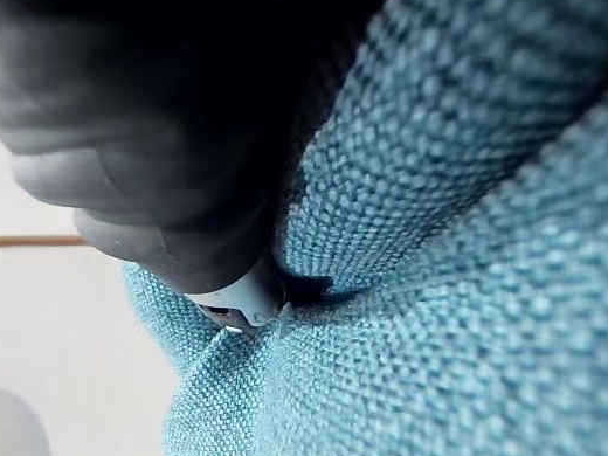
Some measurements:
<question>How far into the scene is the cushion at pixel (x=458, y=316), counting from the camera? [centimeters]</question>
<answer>Maybe 4.3 cm.</answer>
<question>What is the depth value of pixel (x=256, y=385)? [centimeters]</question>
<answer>Approximately 10.1 cm.</answer>
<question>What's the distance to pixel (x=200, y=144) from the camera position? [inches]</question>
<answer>Pixel (x=200, y=144) sits about 1.6 in away.</answer>
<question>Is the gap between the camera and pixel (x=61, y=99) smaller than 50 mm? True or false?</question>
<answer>True.</answer>
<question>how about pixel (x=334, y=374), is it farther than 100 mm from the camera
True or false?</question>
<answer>False.</answer>
